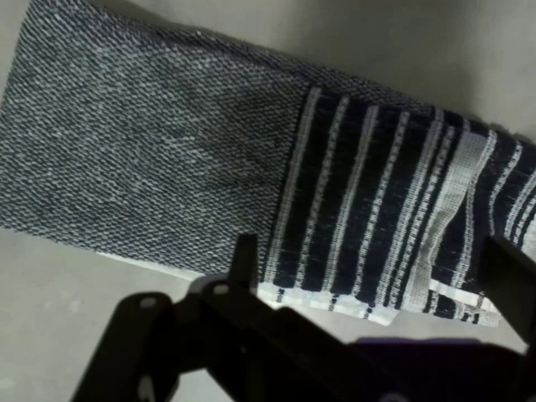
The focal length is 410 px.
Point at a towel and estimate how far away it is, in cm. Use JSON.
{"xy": [184, 140], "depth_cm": 25.2}
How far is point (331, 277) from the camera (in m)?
0.266
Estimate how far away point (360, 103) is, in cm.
25.6
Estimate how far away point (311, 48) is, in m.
0.287
